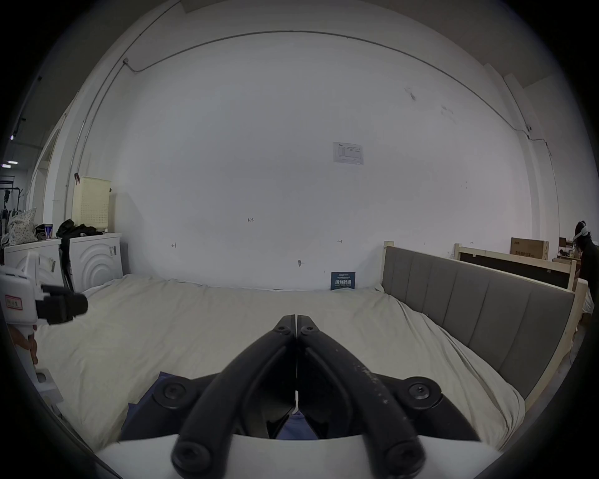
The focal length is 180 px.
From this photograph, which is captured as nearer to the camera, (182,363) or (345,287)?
(182,363)

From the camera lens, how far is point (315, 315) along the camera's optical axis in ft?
2.55

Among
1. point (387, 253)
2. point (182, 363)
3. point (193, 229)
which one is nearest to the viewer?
point (182, 363)

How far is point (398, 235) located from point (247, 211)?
1.11 meters

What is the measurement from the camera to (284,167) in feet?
3.78

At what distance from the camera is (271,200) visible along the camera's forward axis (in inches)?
45.87

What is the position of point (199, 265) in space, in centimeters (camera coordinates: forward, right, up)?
(117.8, -74.2, -18.7)

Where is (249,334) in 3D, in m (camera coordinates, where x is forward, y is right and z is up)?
(0.599, -0.193, -0.360)

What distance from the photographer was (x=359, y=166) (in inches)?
45.82

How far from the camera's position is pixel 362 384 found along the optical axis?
4.5 cm

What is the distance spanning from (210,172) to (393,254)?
1378 mm

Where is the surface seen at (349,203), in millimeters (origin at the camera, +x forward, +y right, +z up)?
(1180, 344, 256)

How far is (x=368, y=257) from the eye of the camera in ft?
3.96

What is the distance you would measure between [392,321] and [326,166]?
3.367 feet

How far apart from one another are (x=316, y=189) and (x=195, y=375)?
46.13 inches

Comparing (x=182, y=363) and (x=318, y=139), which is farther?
(x=318, y=139)

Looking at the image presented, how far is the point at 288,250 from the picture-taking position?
1190 millimetres

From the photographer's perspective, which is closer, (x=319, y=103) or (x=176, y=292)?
(x=176, y=292)

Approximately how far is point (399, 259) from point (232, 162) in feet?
4.18

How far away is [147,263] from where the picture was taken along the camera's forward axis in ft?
3.83

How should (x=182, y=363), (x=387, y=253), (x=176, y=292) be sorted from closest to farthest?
(x=182, y=363) < (x=176, y=292) < (x=387, y=253)

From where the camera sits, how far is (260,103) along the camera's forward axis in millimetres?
1101

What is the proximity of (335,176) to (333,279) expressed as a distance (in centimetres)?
72.6
